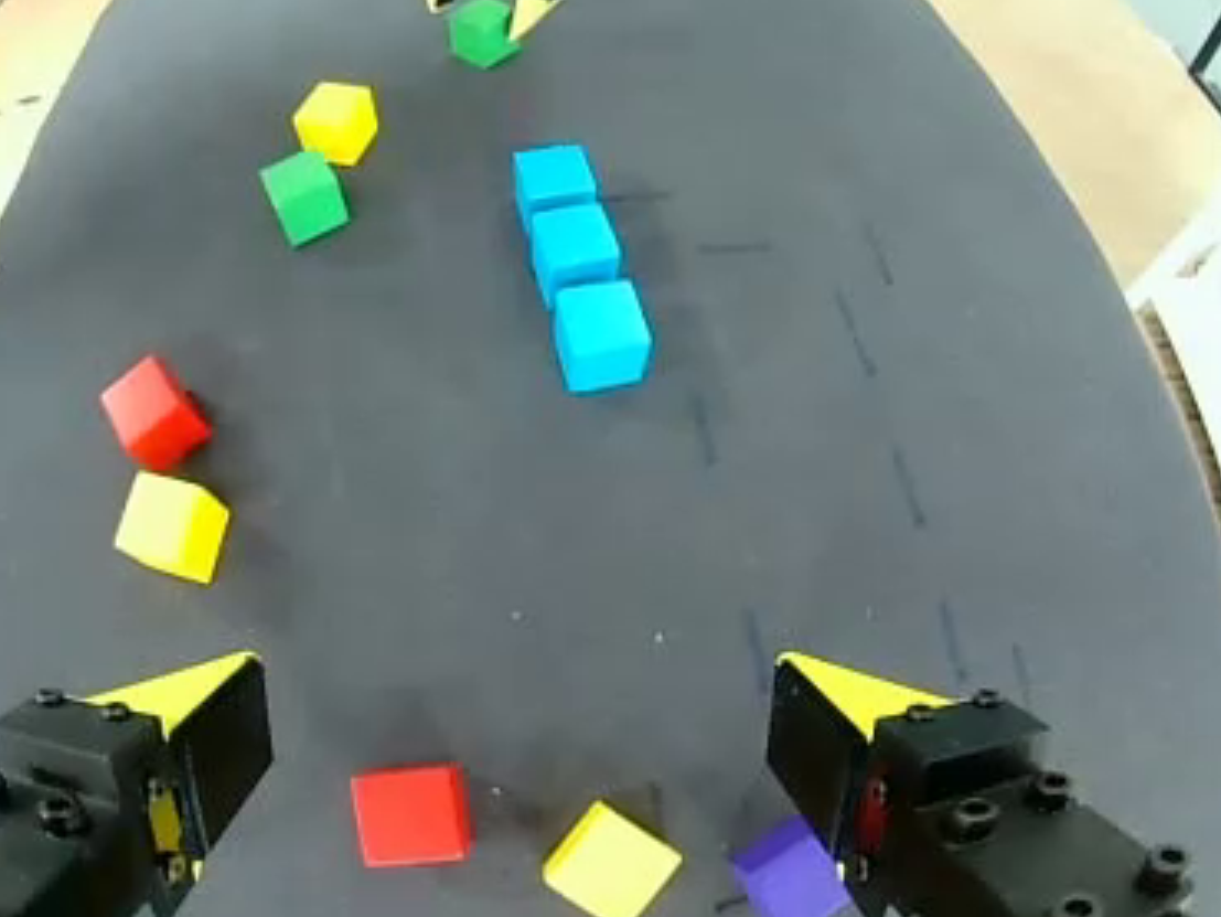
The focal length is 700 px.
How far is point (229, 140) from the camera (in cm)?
34.9
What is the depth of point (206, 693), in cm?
8.6
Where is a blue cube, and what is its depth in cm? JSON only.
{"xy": [600, 326], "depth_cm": 25.6}
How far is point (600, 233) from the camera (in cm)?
27.6
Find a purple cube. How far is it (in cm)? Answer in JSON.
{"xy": [782, 872], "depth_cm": 17.2}
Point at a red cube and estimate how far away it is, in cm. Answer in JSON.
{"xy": [408, 809], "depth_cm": 18.2}
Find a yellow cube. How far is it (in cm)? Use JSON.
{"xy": [607, 865], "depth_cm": 17.4}
